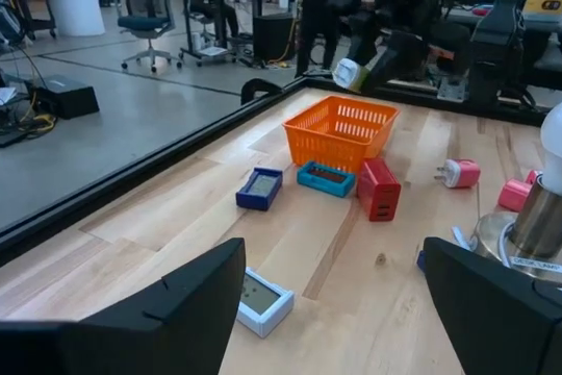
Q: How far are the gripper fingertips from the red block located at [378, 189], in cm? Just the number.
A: 22.8
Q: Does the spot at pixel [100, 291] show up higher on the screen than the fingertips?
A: no
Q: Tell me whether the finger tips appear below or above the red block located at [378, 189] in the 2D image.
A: below
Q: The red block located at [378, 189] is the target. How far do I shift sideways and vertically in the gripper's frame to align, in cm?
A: right by 5.9, then down by 5.5
